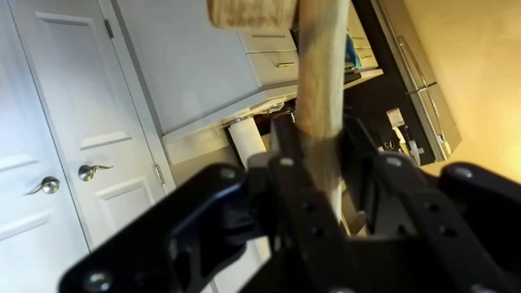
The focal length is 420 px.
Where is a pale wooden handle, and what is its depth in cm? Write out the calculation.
Pixel: (329, 24)
Endpoints: (299, 58), (344, 59)
Span in the image = √((344 − 299)² + (59 − 58)²) = 45 px
Physical span ≈ 1.6 cm
Depth = focal length × physical span ÷ span in the image = 420 × 1.6 ÷ 45 = 14.9 cm
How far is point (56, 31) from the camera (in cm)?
191.3
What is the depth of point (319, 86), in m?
0.151
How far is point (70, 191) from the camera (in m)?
1.687
